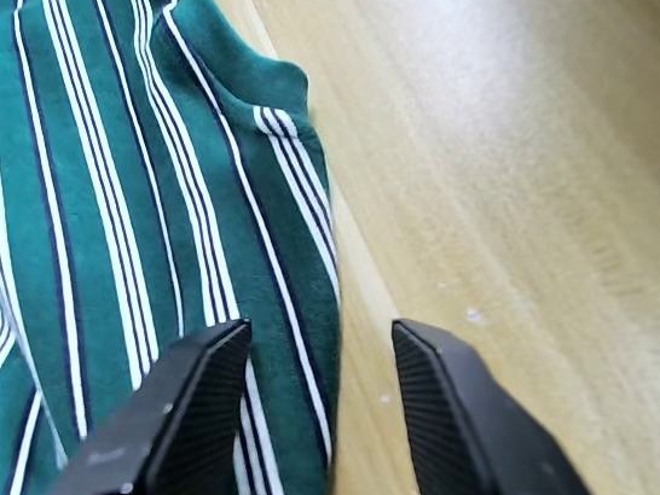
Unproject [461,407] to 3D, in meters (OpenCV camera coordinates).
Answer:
(0.022, 0.027, 0.061)

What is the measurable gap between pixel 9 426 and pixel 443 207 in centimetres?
14.8

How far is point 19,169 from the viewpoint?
143 millimetres

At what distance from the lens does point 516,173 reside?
11.3cm

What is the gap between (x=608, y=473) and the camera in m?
0.08

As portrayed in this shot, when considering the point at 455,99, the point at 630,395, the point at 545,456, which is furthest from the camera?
the point at 455,99

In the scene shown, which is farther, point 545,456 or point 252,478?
point 252,478

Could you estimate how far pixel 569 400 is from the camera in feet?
0.29

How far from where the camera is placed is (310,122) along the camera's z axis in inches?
5.34

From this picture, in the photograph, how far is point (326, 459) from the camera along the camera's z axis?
0.317ft

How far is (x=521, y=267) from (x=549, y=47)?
0.07m

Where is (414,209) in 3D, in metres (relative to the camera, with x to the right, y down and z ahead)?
(0.026, -0.012, 0.118)

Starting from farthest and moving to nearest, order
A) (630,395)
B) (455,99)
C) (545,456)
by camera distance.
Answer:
1. (455,99)
2. (630,395)
3. (545,456)

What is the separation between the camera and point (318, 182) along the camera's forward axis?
4.96 inches

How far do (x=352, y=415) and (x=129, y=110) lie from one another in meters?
0.14

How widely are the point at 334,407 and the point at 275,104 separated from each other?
0.348 ft

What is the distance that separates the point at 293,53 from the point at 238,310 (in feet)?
0.34

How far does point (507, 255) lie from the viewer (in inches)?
4.19

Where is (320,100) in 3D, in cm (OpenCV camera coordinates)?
(-0.4, -5.3, 14.0)

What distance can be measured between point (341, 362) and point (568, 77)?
0.358 feet

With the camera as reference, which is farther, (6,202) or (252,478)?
(6,202)

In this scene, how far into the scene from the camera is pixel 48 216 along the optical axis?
0.13 meters
